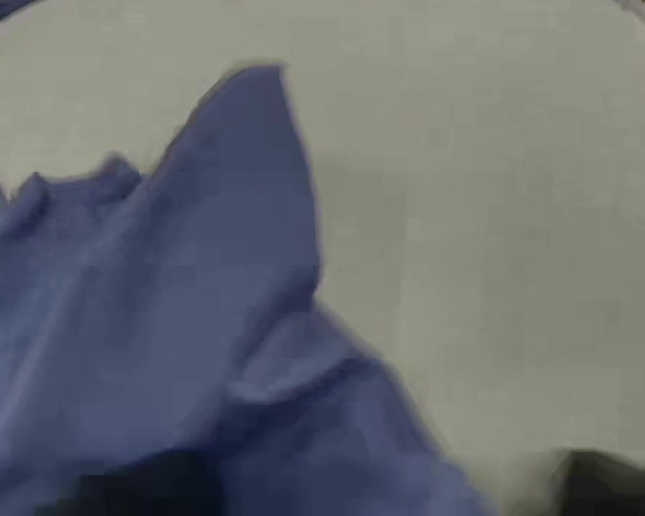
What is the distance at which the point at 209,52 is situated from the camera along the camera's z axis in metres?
0.315

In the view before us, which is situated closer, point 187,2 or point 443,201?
point 443,201

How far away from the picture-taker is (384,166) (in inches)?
7.67

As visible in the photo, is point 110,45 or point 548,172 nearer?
point 548,172

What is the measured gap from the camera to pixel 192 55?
313 millimetres

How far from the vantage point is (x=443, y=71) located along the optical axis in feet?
0.861

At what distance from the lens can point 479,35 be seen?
0.317m

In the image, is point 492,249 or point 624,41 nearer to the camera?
point 492,249

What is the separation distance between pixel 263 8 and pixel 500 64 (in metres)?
0.269

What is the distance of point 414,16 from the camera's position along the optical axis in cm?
35.5

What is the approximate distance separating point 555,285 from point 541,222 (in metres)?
0.034

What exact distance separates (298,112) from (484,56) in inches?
6.34

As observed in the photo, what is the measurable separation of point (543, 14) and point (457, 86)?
265 millimetres

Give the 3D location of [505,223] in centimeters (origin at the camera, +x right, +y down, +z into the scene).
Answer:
(7.9, -1.5, 16.7)

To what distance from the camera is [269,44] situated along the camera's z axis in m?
0.315

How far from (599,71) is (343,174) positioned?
0.845 ft

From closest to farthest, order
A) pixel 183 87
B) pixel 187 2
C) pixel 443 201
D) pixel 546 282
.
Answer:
pixel 546 282 < pixel 443 201 < pixel 183 87 < pixel 187 2

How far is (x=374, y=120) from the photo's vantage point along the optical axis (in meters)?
0.222

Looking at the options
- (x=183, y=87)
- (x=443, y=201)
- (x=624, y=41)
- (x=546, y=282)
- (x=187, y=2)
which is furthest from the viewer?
(x=187, y=2)

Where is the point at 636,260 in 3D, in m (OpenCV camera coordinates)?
(0.138, 0.001, 0.148)

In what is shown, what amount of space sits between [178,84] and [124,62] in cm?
10.5

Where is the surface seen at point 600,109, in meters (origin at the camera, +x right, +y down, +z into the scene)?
(0.187, -0.105, 0.228)

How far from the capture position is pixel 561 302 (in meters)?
0.141
